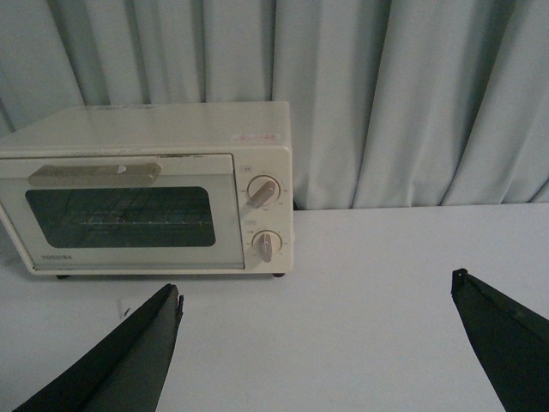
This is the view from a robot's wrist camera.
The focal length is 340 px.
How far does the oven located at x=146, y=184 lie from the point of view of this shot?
35.4 centimetres
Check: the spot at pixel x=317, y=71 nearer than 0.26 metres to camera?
no
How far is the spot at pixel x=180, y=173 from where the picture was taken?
37.5 centimetres
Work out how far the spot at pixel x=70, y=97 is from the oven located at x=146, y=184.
29.4 centimetres
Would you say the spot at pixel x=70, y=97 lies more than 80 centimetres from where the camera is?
no
